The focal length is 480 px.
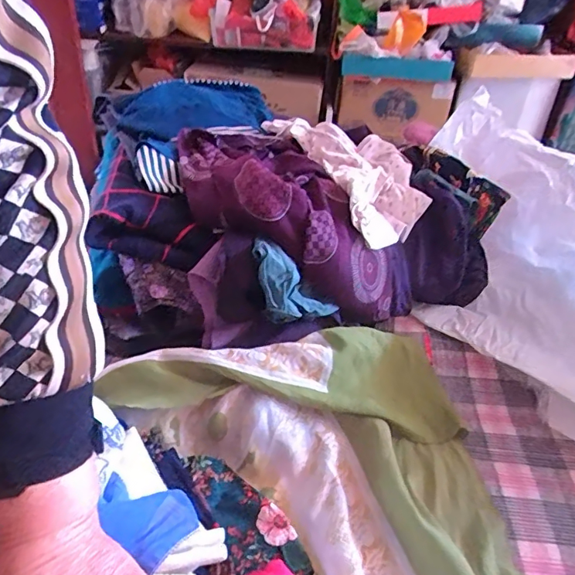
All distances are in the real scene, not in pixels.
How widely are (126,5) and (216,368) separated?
1632 millimetres

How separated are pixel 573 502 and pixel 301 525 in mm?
270

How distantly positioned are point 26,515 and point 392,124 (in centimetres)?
163.7

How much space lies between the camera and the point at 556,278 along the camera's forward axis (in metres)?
0.648

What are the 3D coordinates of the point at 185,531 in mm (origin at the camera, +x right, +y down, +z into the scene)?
(-75, 180, 356)

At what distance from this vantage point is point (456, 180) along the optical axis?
2.280 ft

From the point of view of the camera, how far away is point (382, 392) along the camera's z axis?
1.831 feet

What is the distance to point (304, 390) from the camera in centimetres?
51.7

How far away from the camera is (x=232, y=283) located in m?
0.568

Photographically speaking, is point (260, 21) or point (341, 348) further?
point (260, 21)

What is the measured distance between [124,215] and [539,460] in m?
0.530

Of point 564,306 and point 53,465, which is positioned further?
point 564,306

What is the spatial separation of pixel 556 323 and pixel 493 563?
32.0 centimetres

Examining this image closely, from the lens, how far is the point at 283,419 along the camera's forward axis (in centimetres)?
50.7

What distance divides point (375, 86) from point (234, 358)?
4.396ft

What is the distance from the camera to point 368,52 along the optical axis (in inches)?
60.97

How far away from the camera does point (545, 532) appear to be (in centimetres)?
45.3

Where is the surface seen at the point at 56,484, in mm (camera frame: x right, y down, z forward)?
(-143, 122, 299)

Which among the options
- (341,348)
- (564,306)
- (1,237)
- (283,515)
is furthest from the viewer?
(564,306)

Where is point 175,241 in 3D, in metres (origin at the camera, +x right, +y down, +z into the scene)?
(-0.134, -0.055, 0.576)

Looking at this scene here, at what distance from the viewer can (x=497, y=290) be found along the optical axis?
26.59 inches

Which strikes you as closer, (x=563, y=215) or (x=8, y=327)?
(x=8, y=327)

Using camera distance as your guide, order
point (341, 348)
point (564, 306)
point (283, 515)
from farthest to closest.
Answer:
point (564, 306) > point (341, 348) > point (283, 515)
